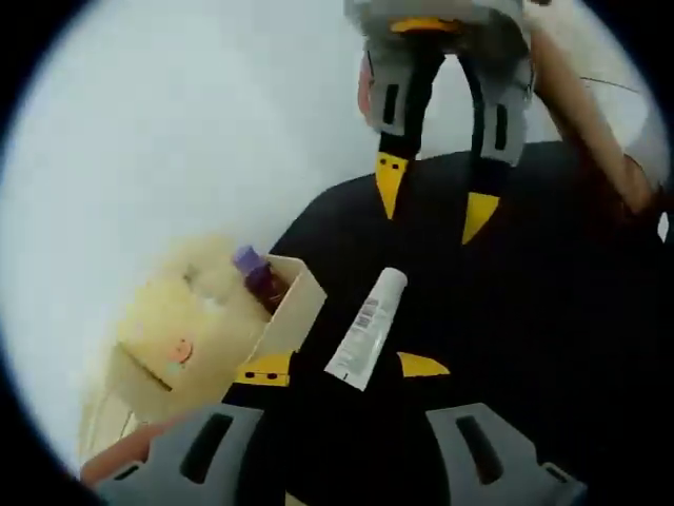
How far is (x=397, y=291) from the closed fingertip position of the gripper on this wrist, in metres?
0.098

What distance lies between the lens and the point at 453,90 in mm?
309

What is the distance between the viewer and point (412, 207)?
336mm

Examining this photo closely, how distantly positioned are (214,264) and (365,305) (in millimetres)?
225

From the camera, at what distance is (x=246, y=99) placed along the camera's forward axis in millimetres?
395

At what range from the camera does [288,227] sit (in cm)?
51.9

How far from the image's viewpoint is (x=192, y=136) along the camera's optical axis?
0.996 feet

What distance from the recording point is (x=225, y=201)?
14.90 inches

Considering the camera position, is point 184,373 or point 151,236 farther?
point 151,236

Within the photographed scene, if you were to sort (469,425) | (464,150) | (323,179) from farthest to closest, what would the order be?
(323,179)
(464,150)
(469,425)

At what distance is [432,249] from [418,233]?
39mm

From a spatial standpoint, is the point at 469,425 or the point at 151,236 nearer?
the point at 469,425

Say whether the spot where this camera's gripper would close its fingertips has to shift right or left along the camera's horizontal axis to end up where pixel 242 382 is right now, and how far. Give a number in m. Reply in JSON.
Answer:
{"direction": "left", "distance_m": 0.037}

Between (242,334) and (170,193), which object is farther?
(170,193)

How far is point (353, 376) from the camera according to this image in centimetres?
17.4

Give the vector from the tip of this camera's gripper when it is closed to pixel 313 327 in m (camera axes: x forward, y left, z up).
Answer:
(0.119, 0.029, -0.034)

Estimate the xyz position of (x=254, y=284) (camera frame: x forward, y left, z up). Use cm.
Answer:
(21.8, 9.0, -3.2)

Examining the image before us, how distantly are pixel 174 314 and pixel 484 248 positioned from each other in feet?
1.214

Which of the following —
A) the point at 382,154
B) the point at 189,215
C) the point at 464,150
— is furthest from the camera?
the point at 464,150

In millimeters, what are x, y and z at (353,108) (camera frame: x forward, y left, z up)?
(418, -27, 321)

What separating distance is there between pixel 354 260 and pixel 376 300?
11.1 cm

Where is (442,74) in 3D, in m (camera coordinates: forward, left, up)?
(0.293, -0.197, 0.346)

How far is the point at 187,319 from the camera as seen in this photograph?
0.712ft

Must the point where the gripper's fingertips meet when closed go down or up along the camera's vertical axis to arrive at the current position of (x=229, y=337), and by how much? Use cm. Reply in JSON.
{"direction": "down", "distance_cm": 4.4}

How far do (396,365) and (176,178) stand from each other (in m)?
0.406

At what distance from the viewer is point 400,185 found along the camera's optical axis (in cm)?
14.5

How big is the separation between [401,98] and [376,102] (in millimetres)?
17
